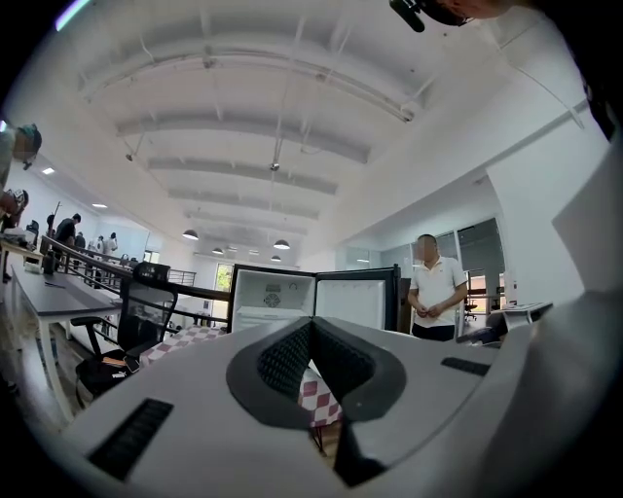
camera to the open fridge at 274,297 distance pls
0.8 m
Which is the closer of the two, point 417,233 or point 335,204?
Point 417,233
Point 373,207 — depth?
2.4 m
